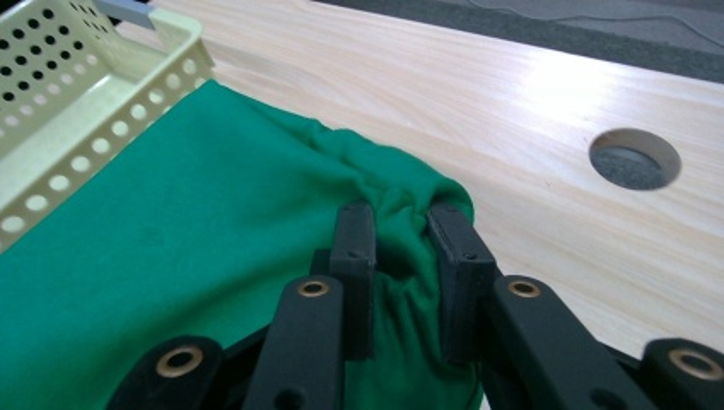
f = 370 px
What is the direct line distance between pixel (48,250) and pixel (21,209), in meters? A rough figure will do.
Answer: It's about 0.08 meters.
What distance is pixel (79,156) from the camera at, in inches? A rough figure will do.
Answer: The depth is 8 inches.
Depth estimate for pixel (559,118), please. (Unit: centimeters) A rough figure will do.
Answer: I'd estimate 26 centimeters.
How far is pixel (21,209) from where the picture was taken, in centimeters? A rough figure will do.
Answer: 20 centimeters, roughly.
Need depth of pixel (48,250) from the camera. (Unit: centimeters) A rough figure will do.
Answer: Looks like 15 centimeters.
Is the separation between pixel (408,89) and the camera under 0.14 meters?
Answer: No
